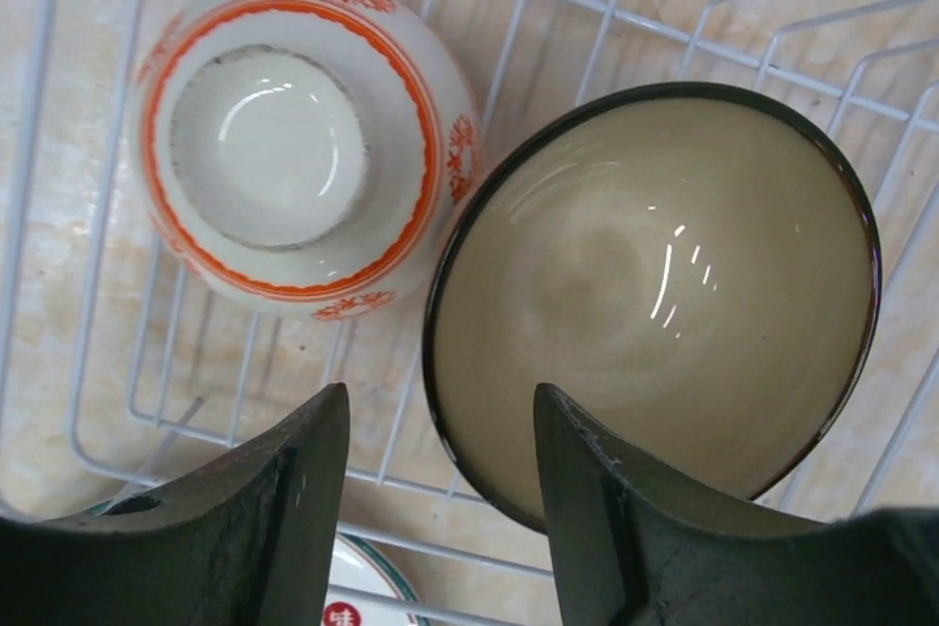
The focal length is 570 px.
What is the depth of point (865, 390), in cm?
25.8
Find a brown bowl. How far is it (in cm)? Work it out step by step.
Pixel: (681, 211)
Endpoints: (424, 336), (879, 262)
Apparent size = sqrt((879 - 424)^2 + (336 - 262)^2) = 461 px
Real size ≈ 12.6 cm
Depth = focal length * real size / apparent size = 570 * 12.6 / 461 = 15.6 cm
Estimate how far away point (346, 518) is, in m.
0.259
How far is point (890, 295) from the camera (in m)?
0.247
